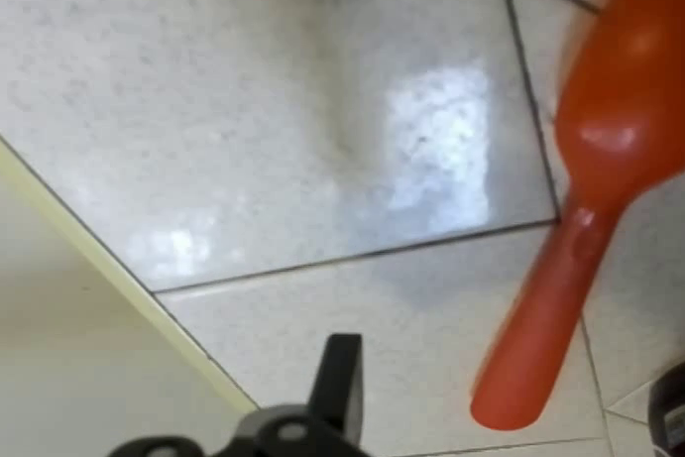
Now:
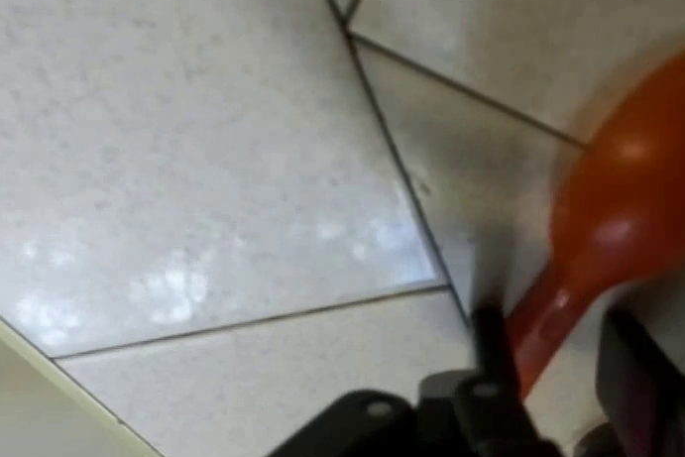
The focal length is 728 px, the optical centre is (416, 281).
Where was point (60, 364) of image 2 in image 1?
[160, 298]
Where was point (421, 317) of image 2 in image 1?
[525, 252]
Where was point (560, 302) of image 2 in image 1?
moved
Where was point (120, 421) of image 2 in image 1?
[209, 357]
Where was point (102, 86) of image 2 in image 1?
[249, 11]
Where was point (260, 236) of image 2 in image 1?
[379, 168]
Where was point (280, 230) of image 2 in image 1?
[400, 162]
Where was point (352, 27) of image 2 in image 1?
out of view
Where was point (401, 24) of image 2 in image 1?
out of view
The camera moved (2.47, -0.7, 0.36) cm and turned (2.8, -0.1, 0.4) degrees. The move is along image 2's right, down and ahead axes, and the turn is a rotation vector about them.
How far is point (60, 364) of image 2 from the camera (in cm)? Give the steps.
Same point in image 1: (160, 298)
Lens distortion: small
With the camera's turn undone = (160, 298) rotated by (-2.8, 0.1, -0.4) degrees = (161, 335)
Parallax in x = 161 − 60 = 101 px
Pixels from centre = 161 − 416 = -255 px
Depth = (focal length × move right − pixels from centre × move ahead) / parallax = (728 × 2.47 − (-255) × 0.36) / 101 = (1798.16 − (-91.8)) / 101 = 1889.96 / 101 = 18.7 cm
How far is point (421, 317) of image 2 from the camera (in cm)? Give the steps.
Same point in image 1: (525, 252)
Lens distortion: small
With the camera's turn undone = (525, 252) rotated by (-2.8, 0.1, -0.4) degrees = (526, 287)
Parallax in x = 526 − 421 = 105 px
Pixels from centre = 526 − 416 = 110 px
Depth = (focal length × move right − pixels from centre × move ahead) / parallax = (728 × 2.47 − 110 × 0.36) / 105 = (1798.16 − 39.6) / 105 = 1758.56 / 105 = 16.7 cm
